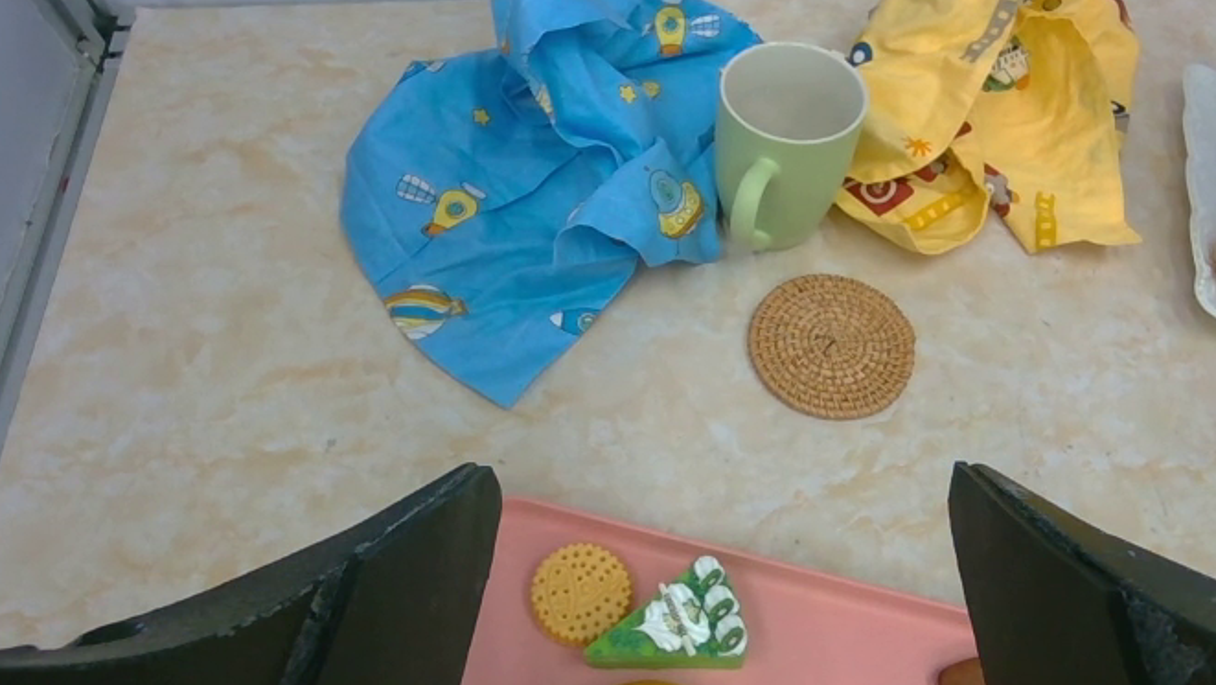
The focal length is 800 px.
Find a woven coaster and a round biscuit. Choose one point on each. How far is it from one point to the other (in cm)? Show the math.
Woven coaster: at (830, 345), depth ≈ 46.6 cm
Round biscuit: at (580, 593), depth ≈ 37.2 cm
Gap in the image plane ≈ 17.7 cm
Depth gap = 46.6 - 37.2 = 9.4 cm
Straight-line distance = √(gap in the image plane² + depth gap²) = √(17.7² + 9.4²) = 20.0 cm
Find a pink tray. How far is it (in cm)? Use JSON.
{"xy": [812, 660], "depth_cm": 37.5}
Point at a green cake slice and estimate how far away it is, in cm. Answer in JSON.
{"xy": [674, 619], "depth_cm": 34.4}
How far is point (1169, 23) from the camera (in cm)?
66.3
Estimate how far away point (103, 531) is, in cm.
38.3
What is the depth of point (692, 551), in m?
0.39
